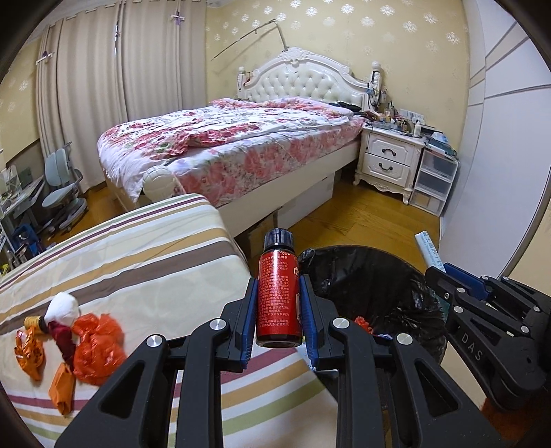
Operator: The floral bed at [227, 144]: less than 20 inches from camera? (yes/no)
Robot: no
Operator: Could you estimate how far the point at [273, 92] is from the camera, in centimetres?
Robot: approx. 212.9 centimetres
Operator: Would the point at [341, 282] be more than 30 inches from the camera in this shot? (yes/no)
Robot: no
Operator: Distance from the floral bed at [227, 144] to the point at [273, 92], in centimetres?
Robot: approx. 198.2 centimetres
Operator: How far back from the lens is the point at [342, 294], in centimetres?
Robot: approx. 34.5 centimetres
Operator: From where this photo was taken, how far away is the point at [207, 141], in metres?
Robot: approx. 0.643 metres
